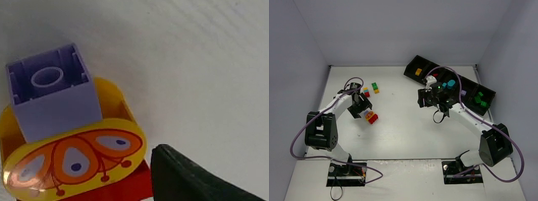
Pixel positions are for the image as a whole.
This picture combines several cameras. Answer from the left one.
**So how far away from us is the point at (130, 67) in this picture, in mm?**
185 millimeters

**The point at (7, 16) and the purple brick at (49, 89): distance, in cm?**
3.4 centimeters

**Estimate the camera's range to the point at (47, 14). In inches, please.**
6.1 inches

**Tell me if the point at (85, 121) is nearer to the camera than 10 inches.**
yes

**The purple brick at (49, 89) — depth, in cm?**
14.9 centimeters

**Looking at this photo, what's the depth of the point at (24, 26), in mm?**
155 millimeters

